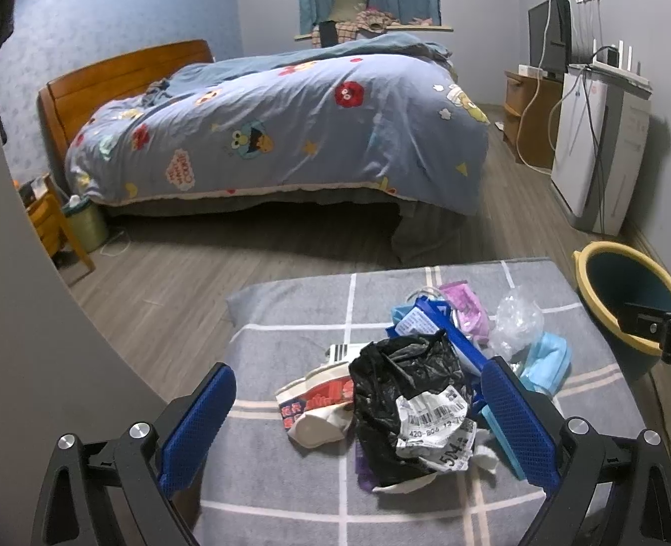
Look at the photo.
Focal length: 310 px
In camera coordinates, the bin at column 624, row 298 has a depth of 41.9 cm.
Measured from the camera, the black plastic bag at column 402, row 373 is 25.7 cm away.
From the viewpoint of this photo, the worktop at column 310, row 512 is 22.8 cm away.
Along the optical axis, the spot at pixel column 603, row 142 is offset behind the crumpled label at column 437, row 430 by 43.9 cm.
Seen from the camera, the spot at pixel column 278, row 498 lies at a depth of 24.2 cm.
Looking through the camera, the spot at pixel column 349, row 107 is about 69.2 cm away.
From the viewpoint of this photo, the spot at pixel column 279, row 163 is 83.3 cm away.
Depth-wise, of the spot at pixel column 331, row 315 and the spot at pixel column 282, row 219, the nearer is the spot at pixel column 331, row 315.
